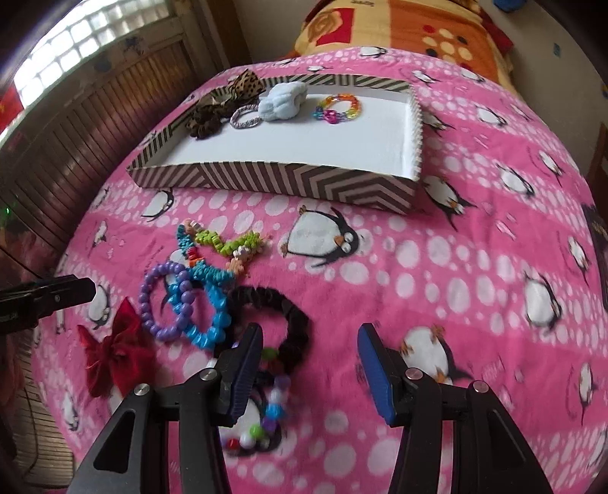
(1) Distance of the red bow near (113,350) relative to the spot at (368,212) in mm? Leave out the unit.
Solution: 228
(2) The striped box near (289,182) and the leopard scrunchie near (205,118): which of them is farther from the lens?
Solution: leopard scrunchie
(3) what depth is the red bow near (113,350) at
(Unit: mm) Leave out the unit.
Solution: 130
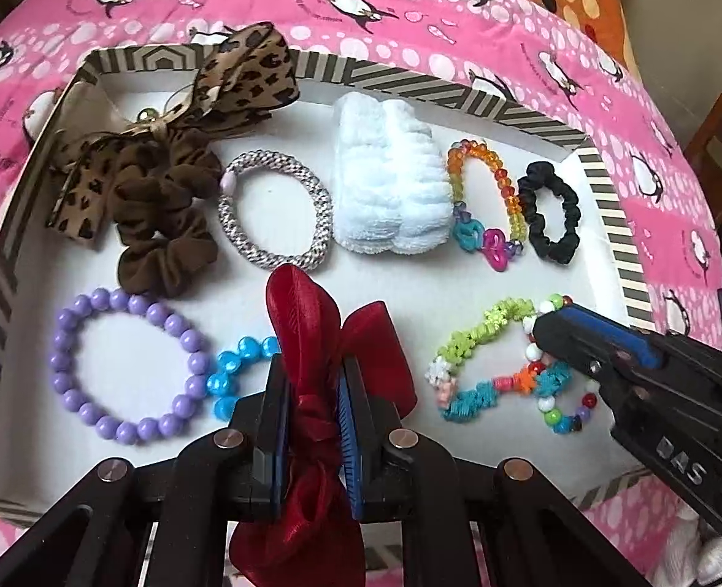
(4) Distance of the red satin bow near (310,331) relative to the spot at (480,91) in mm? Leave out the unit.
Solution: 178
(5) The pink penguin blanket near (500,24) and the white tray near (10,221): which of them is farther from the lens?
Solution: pink penguin blanket
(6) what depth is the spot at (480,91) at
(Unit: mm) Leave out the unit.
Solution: 195
